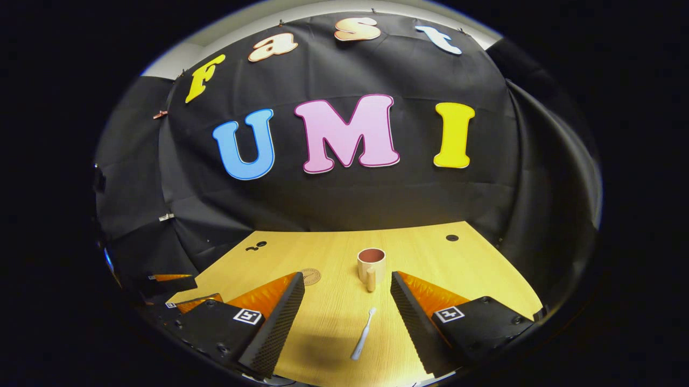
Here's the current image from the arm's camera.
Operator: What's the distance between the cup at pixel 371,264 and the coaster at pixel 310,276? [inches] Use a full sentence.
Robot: The direct distance between the cup at pixel 371,264 and the coaster at pixel 310,276 works out to 9.0 inches.
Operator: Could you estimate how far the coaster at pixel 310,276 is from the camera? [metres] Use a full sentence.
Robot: Measured from the camera, the coaster at pixel 310,276 is 0.498 metres away.
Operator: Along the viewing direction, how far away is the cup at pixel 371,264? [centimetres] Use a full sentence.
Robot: In this image, the depth of the cup at pixel 371,264 is roughly 39.1 centimetres.
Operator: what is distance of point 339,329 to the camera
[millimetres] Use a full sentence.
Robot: Relative to the camera, point 339,329 sits at a depth of 281 millimetres.
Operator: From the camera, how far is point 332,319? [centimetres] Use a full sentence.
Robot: Point 332,319 appears at a camera distance of 31.7 centimetres.
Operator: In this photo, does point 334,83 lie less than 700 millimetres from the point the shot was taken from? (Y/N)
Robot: Y
